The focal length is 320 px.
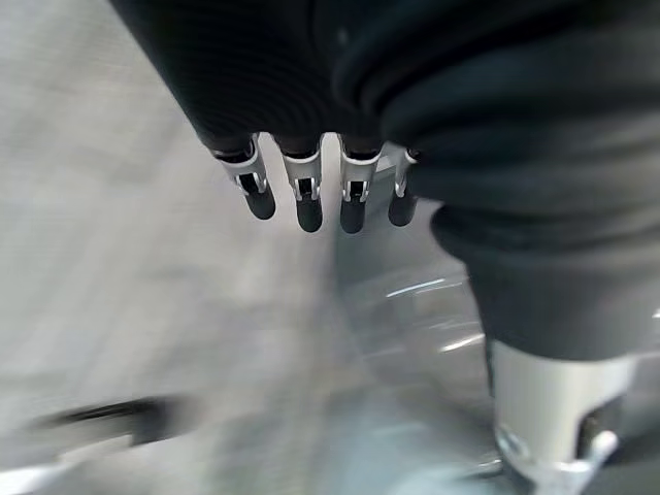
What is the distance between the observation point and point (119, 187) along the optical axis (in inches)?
21.47

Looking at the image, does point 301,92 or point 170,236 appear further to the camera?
point 170,236

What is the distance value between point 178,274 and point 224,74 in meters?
0.560

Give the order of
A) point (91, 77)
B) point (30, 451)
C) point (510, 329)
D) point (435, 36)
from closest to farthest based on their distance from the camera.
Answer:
point (435, 36)
point (510, 329)
point (30, 451)
point (91, 77)

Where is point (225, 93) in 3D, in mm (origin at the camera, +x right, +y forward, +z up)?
(-25, 72, 38)

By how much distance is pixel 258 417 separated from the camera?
582mm

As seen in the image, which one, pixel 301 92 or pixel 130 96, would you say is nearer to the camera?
pixel 301 92

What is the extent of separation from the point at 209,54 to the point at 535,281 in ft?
0.237

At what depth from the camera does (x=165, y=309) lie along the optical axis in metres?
0.539

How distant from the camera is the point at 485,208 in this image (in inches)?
2.22

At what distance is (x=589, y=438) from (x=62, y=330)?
0.599 meters

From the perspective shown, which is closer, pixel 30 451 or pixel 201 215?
pixel 30 451

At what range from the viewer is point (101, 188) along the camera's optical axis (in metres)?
0.531

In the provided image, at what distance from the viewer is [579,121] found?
0.142ft

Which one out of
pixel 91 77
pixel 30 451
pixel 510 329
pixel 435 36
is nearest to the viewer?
pixel 435 36

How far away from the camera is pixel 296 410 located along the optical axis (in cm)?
62.5

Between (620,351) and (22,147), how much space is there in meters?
0.708

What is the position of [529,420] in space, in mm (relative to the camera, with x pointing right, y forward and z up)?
(43, 72, -34)

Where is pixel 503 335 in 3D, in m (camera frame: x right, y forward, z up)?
(0.035, 0.067, -0.015)

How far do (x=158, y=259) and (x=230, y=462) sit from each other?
364 millimetres

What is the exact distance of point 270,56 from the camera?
0.061 metres

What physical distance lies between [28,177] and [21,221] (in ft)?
0.228

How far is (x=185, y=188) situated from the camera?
60.4 centimetres
